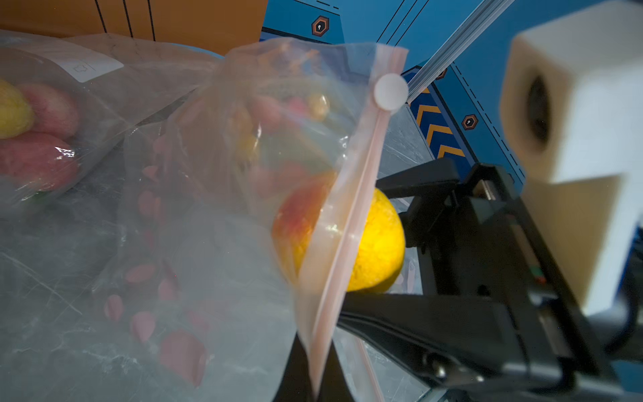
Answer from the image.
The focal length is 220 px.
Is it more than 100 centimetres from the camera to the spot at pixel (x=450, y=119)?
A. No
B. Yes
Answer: A
